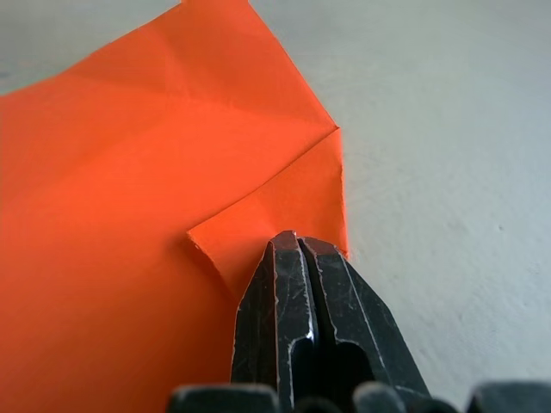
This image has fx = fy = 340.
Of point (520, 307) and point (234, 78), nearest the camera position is point (520, 307).
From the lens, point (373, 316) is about 6 cm away.
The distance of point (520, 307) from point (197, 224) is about 10 cm.
